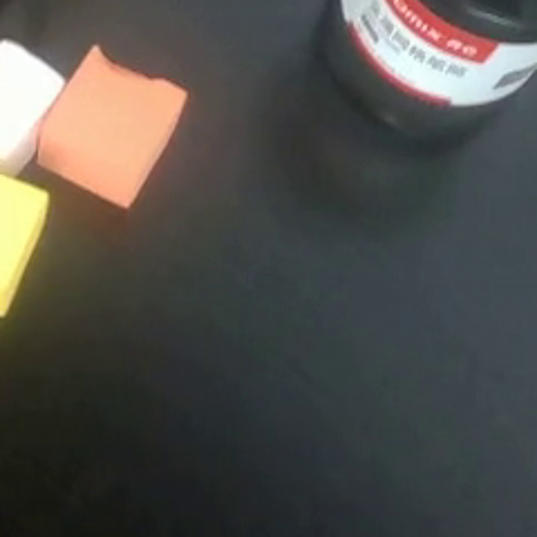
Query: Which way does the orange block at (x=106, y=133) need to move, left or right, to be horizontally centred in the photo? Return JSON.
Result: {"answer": "right"}
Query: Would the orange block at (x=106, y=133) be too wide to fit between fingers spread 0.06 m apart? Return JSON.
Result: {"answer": false}
